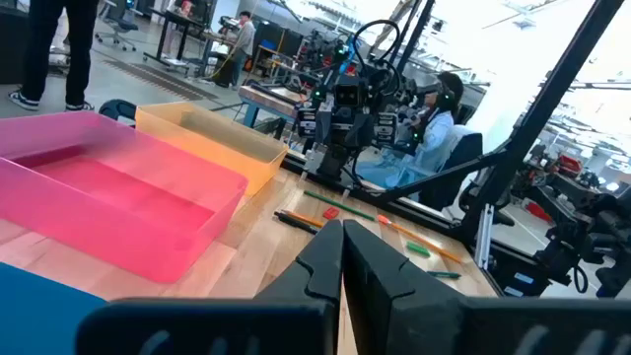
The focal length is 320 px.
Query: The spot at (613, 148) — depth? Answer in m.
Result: Roughly 3.594 meters.
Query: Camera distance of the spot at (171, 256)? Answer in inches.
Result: I'd say 11.7 inches.
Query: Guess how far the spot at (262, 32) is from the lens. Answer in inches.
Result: That's 183.9 inches.
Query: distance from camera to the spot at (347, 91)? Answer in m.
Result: 0.697 meters.
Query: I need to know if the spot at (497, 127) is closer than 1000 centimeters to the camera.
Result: yep
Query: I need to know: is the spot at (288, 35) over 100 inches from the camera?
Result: yep
